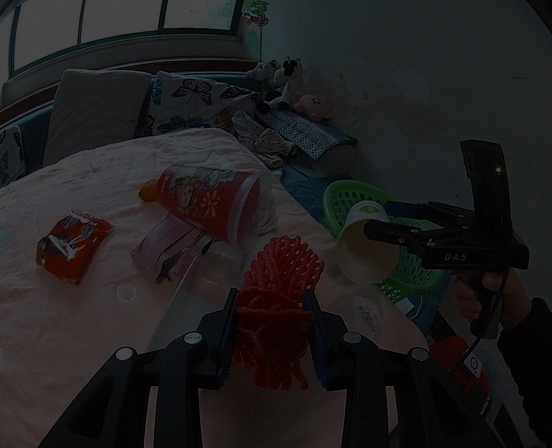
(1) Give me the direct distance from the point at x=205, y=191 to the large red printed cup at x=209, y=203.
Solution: From the point at x=205, y=191 to the large red printed cup at x=209, y=203 it is 1.3 cm.
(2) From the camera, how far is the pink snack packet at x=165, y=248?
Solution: The camera sees the pink snack packet at x=165, y=248 at a depth of 22.3 cm.
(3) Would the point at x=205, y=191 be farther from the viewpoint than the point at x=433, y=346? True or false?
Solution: False
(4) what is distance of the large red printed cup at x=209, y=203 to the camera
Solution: The distance from the camera to the large red printed cup at x=209, y=203 comes out to 21.0 cm.
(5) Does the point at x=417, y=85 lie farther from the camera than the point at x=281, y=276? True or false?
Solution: True
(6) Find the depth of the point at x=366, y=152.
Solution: In camera coordinates, the point at x=366, y=152 has a depth of 106.6 cm.
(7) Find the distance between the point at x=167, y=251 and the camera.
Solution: From the viewpoint of this photo, the point at x=167, y=251 is 22.4 cm away.
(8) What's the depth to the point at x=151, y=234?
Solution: From the lens, the point at x=151, y=234 is about 23.1 cm away.
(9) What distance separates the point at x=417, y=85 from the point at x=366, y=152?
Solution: Between the point at x=417, y=85 and the point at x=366, y=152, the distance is 44.5 cm.
